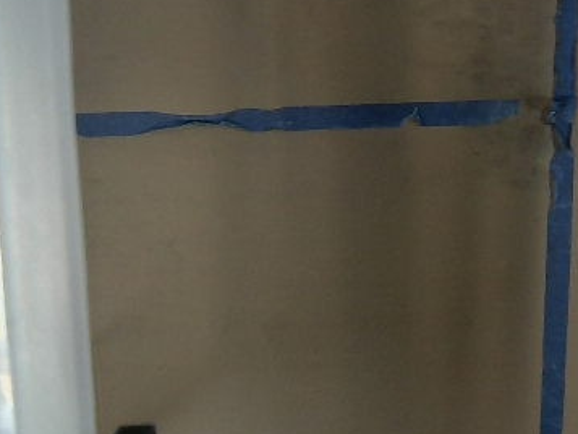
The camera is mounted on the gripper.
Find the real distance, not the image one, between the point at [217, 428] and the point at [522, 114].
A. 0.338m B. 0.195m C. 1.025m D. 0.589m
B
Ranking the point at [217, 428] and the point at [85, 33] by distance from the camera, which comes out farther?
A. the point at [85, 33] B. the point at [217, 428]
B
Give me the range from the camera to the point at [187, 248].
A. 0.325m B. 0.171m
A
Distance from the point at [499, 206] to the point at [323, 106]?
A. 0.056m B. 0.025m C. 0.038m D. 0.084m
D
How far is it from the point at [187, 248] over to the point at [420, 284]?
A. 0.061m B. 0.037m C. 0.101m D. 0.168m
C
